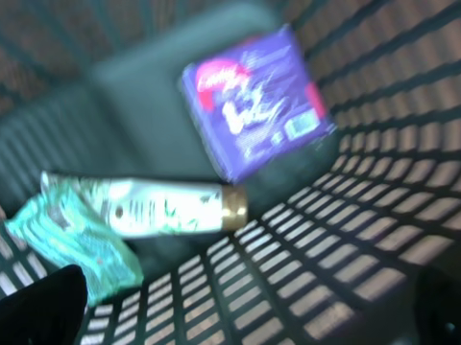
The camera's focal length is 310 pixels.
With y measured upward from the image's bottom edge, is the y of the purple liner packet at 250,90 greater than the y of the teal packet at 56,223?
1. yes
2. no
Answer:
1
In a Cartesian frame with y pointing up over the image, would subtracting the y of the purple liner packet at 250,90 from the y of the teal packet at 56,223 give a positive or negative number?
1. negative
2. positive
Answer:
1
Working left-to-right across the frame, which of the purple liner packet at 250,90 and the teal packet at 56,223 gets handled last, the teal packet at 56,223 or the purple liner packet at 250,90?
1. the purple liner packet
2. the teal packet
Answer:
1
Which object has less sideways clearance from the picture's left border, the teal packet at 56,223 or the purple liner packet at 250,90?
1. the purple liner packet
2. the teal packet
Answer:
2
